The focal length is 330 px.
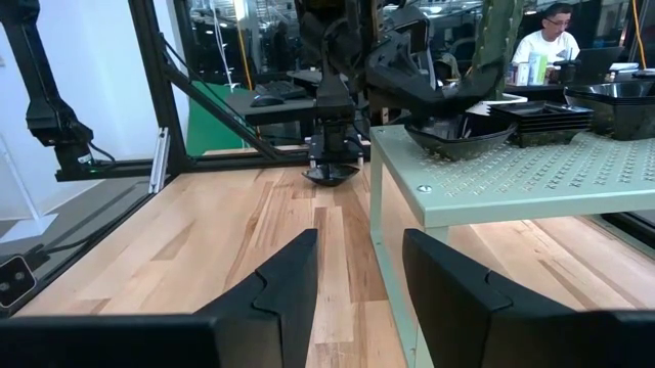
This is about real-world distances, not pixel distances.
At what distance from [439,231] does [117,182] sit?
2.592ft

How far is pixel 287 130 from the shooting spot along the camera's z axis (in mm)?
1139

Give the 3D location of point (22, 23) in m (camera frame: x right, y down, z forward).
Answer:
(-0.572, -0.303, 0.619)

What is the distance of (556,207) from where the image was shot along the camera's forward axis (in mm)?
193

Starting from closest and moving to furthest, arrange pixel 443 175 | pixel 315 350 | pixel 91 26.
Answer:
pixel 443 175, pixel 315 350, pixel 91 26

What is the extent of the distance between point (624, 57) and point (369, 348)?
306.3 centimetres

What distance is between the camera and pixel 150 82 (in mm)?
675

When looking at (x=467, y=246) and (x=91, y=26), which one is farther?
(x=91, y=26)

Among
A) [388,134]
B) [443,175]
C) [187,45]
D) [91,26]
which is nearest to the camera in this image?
[443,175]

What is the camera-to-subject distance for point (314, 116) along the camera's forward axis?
28.34 inches

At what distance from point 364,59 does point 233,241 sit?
0.294 meters

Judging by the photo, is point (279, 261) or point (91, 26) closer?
point (279, 261)

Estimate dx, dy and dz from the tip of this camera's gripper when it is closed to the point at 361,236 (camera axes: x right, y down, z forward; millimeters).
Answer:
(34, 51, 347)

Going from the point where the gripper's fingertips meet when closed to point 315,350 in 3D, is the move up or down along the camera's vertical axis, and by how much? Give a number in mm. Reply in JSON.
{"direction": "down", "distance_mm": 123}

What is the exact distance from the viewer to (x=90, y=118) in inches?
101.74

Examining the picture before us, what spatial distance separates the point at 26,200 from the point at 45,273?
2218 millimetres

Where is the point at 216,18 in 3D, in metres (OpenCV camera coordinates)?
(-1.118, -1.659, 3.298)

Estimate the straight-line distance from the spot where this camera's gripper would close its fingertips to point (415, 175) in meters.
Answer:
0.143

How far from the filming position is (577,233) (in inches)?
16.88

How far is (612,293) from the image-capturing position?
32.6 cm

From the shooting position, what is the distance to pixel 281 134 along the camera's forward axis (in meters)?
1.140

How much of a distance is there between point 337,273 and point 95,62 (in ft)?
10.106

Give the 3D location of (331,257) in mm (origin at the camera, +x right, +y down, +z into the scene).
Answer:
(3, 89, 416)

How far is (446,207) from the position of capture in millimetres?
192

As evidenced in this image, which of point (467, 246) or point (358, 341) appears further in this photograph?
point (467, 246)

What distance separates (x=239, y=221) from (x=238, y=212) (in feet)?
0.105

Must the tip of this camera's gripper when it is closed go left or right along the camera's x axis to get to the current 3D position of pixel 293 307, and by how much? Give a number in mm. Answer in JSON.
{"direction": "left", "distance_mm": 18}
